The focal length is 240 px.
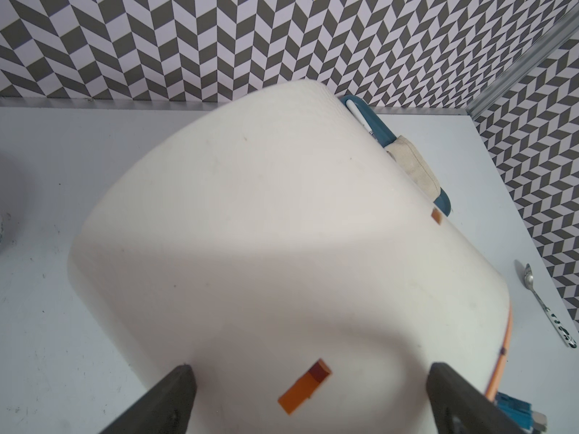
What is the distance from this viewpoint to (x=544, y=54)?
0.535 meters

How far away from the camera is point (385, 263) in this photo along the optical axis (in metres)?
0.106

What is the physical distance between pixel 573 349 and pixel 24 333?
893 mm

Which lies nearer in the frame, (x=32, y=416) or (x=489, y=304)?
(x=489, y=304)

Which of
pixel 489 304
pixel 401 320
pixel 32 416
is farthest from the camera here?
pixel 32 416

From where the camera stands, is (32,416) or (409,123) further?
(409,123)

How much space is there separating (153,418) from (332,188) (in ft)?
0.332

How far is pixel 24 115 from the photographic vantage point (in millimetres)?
332

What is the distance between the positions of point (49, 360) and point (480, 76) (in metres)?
0.897

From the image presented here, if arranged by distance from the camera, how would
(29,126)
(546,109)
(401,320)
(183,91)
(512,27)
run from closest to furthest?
(401,320) → (29,126) → (183,91) → (512,27) → (546,109)

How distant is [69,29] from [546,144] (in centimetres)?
89.8

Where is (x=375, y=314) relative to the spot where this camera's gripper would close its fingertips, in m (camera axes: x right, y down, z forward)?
(0.031, -0.019, 0.003)

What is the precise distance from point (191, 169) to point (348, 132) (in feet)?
0.287

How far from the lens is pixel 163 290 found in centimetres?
9.4

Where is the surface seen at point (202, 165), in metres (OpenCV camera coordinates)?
(-0.036, -0.020, 0.105)

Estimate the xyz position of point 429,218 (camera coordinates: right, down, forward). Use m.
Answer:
(0.078, 0.001, 0.133)

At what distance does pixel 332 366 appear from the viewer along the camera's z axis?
0.086 meters

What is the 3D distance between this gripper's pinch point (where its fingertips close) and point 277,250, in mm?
44

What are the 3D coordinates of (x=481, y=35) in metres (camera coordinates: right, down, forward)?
(0.374, -0.331, 0.479)

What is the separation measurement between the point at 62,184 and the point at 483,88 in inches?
34.53

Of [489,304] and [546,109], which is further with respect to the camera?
[546,109]

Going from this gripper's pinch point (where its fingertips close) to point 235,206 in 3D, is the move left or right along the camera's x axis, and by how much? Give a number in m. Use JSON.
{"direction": "left", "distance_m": 0.026}

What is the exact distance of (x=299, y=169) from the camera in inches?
4.51

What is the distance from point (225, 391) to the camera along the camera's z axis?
8.7cm

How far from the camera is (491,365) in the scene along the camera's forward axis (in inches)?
3.97

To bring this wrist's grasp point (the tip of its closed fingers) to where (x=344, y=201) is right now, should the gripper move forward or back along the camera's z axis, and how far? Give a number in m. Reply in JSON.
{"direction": "forward", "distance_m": 0.023}

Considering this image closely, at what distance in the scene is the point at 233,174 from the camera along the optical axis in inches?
4.18
